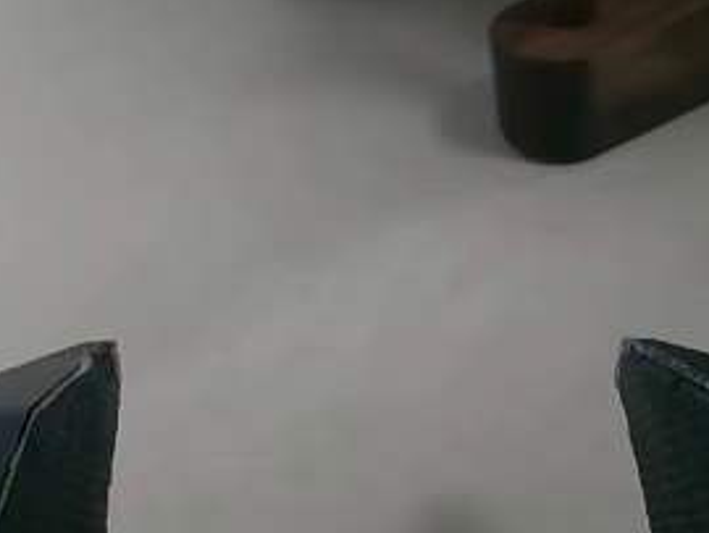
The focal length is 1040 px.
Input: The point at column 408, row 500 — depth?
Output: Looks like 0.129 m.
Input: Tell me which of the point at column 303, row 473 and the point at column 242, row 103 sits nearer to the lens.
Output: The point at column 303, row 473 is closest.
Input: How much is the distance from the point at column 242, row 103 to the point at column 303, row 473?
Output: Somewhere around 0.098 m.
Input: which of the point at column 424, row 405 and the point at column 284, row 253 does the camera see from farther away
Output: the point at column 284, row 253
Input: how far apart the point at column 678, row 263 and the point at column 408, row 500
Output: Best guess: 0.056 m.
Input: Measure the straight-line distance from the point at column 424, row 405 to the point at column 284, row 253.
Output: approx 0.042 m
